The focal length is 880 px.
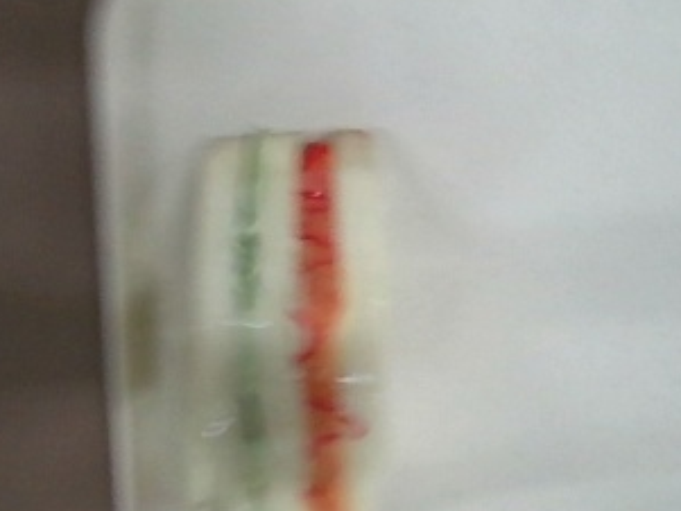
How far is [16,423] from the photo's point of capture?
0.951ft

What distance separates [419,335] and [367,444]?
68 mm

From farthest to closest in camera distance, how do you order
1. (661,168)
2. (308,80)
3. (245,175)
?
(661,168), (308,80), (245,175)

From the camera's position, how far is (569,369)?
29.9 cm

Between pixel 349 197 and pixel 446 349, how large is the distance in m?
0.083

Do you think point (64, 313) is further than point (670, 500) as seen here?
No

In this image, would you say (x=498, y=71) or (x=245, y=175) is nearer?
(x=245, y=175)

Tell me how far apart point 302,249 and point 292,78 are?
0.062m

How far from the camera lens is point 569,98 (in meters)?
0.264

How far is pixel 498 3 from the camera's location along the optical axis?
0.252 metres

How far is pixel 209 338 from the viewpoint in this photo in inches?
8.61

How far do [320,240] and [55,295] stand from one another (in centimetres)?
10.1

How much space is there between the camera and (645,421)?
1.015ft

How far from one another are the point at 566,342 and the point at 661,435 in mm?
52

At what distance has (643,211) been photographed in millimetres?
280

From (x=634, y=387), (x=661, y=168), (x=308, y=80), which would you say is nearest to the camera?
(x=308, y=80)

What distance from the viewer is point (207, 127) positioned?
10.10 inches

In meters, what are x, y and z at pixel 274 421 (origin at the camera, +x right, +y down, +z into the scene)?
(-0.016, 0.041, 0.217)

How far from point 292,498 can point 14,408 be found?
0.119 metres

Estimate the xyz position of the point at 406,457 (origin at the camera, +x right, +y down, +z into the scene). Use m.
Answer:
(0.022, 0.070, 0.307)

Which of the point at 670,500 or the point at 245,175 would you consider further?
the point at 670,500

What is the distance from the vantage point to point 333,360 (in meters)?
0.218

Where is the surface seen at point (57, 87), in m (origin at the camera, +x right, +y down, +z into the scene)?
(-0.082, -0.049, 0.249)
